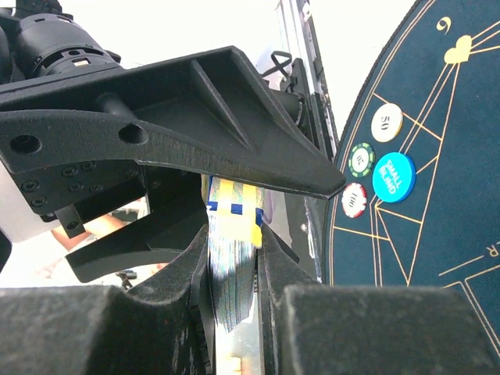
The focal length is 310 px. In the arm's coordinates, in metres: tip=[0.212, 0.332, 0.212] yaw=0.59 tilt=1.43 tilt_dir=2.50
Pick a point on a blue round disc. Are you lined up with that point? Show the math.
Blue round disc: pixel (394, 173)
Spot straight below the gripper: (490, 247)
Error right in the image ~ -0.065 m
Error up in the image ~ 0.082 m
Image right, in the arm's axes = (cos(yaw), sin(yaw)) = (cos(0.59), sin(0.59)) = (0.831, 0.556)
Image up, in the arm's axes = (-sin(yaw), cos(yaw)) = (-0.556, 0.831)
Move = error right * image right + error up * image up = -0.065 * (0.831, 0.556) + 0.082 * (-0.556, 0.831) = (-0.100, 0.032) m
Target = tip + move = (0.212, 0.332) + (-0.100, 0.032) = (0.112, 0.364) m
Distance to move = sqrt((-0.100)**2 + 0.032**2) = 0.105 m
Lined up (within 0.02 m)? 0.105 >= 0.02, so no
